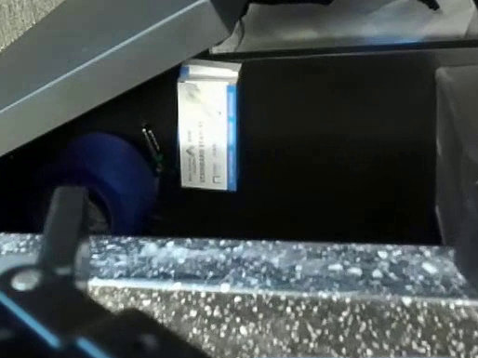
Roughly how far is the blue roll @ (125,179) from the small box @ (207,127) in the actual scene? Tell me briefly. Answer: About 9.6 cm.
Does the small box measure less than 2 cm from side to side? Answer: No
What is the length of the small box at its widest or tallest, whichever is longer? Tell me briefly. Answer: Roughly 12.9 cm at its longest.
